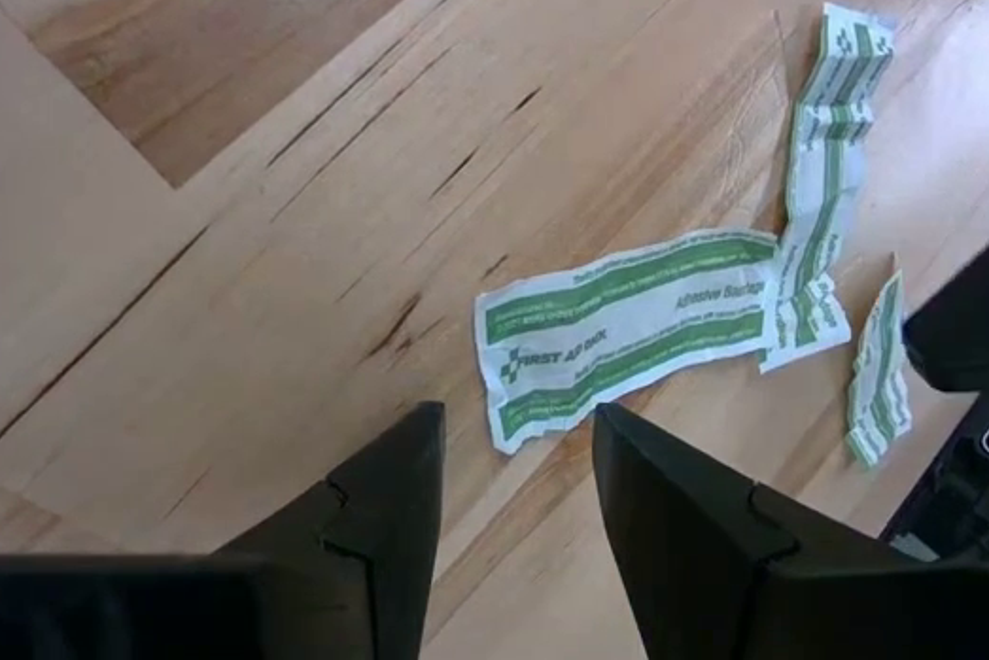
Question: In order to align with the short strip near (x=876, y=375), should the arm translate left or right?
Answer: Right, that's it.

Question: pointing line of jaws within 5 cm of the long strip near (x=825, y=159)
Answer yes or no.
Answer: no

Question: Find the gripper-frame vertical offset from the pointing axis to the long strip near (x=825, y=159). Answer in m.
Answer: Go 0.044 m up.

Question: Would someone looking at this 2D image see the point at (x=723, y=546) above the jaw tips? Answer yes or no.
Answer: No.

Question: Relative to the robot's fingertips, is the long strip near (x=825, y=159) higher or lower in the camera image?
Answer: The long strip near (x=825, y=159) is higher in the camera image.

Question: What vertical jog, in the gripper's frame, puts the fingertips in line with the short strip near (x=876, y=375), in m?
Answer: Shift 0.026 m down.

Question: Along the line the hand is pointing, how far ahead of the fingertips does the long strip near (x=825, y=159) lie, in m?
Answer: 0.045 m along the approach axis.

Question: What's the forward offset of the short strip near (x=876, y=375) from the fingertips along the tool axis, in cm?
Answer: 8.1 cm in the pointing direction.

